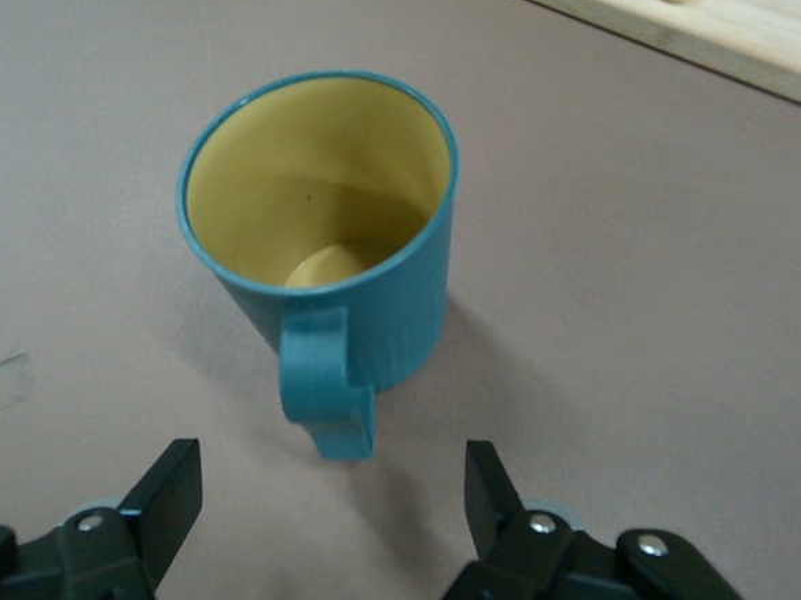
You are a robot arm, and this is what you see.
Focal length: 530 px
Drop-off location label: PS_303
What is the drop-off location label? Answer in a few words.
PS_303
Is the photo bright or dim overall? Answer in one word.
Dim
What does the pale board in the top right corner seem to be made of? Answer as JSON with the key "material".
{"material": "wood"}
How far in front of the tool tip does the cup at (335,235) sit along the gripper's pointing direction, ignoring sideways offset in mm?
80
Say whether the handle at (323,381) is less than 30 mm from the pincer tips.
no
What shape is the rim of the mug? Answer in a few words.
Round, like a circle
